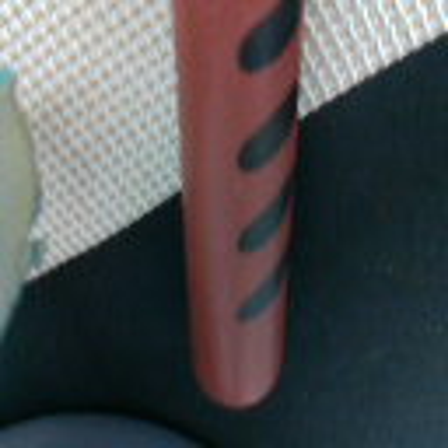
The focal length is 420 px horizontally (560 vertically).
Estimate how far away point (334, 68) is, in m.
0.07
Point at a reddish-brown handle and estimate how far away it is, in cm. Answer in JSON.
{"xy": [239, 61], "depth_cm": 5.6}
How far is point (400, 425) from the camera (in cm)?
11.4
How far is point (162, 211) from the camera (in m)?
0.09
